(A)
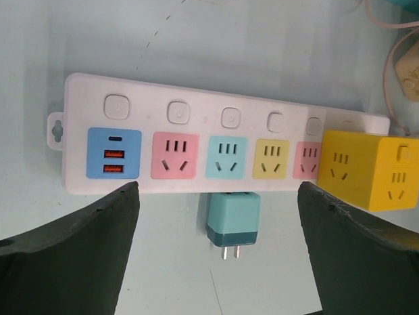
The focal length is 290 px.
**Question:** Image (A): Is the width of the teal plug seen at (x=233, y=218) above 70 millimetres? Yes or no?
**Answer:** No.

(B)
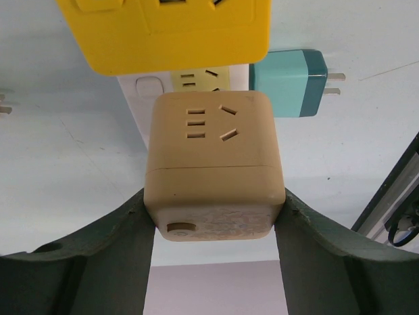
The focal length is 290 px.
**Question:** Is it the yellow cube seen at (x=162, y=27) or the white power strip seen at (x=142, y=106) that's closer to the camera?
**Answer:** The yellow cube.

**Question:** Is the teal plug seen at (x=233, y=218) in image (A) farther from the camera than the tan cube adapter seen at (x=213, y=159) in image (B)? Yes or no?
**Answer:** Yes.

